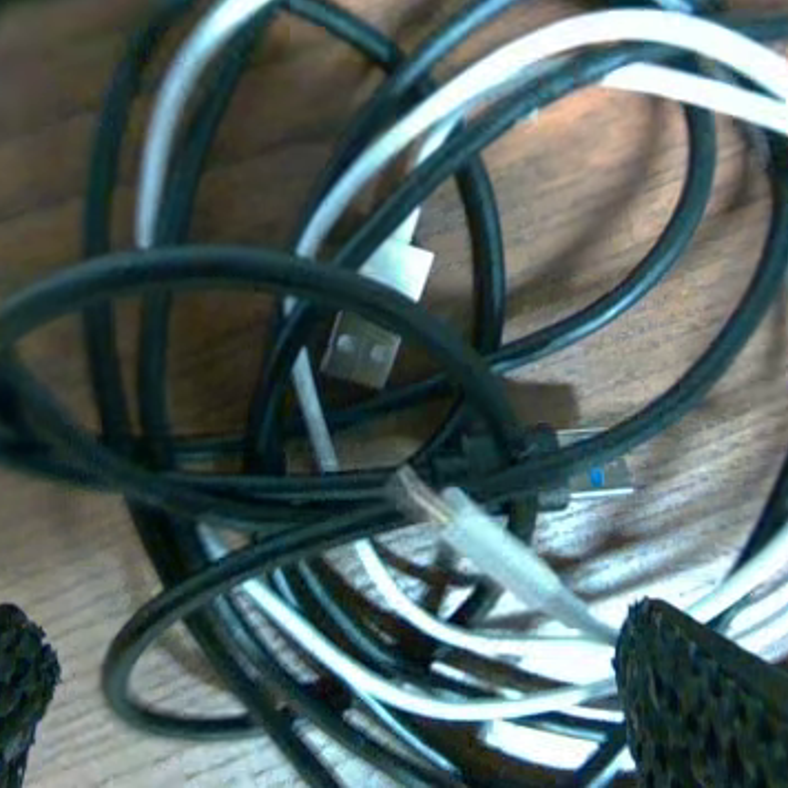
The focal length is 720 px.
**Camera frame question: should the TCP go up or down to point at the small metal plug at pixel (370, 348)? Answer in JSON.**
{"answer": "up"}

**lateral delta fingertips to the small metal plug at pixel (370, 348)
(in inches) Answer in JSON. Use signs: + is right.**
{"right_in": 0.3}

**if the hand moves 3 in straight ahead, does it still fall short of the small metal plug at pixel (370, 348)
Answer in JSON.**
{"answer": false}

